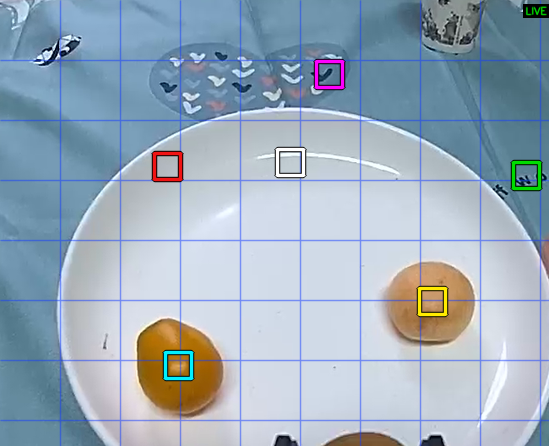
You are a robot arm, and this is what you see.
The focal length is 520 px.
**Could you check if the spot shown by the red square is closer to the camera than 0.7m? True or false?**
True.

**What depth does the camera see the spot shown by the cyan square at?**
Roughly 0.209m.

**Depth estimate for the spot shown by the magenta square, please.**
That's 0.424m.

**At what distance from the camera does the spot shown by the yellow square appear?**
It's roughly 0.243m from the lens.

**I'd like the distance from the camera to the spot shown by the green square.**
Estimated at 0.362m.

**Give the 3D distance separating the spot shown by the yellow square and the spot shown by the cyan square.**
The distance is about 0.125m.

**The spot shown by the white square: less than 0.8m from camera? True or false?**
True.

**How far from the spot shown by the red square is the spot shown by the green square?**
0.259m or so.

